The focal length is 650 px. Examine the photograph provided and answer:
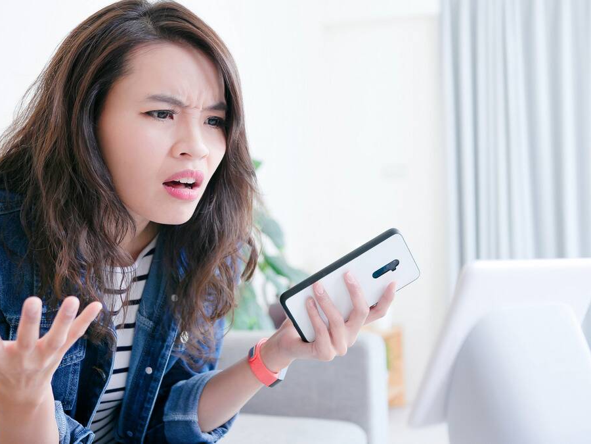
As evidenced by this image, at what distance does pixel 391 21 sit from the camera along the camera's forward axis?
12.4 ft

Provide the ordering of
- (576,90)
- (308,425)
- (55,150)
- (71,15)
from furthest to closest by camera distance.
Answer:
(576,90)
(71,15)
(308,425)
(55,150)

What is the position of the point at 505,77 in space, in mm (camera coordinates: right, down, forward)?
(1107, -764, 3500)

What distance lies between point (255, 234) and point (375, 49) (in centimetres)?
271

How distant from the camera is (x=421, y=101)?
374cm

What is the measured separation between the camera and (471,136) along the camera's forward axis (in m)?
3.54

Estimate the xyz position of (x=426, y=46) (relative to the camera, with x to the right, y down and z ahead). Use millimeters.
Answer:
(739, -992, 3719)

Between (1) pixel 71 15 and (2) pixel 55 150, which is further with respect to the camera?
(1) pixel 71 15

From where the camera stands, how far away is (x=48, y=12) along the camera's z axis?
6.11ft

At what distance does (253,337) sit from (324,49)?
2563 millimetres

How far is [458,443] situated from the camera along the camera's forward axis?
1.23 m

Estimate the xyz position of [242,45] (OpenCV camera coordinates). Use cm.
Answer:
(-24, -80, 293)

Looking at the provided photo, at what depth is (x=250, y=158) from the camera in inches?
42.5

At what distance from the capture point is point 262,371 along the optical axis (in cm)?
106

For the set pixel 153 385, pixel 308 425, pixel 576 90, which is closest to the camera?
pixel 153 385

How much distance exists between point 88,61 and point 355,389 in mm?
1090

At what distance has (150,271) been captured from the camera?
1.10 m

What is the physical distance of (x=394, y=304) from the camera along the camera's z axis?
373cm

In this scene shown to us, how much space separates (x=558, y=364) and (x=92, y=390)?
2.64 ft

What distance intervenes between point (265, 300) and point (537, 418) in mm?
1646

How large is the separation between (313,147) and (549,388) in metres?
2.82

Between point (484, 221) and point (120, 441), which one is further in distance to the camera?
point (484, 221)

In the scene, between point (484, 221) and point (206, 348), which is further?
point (484, 221)
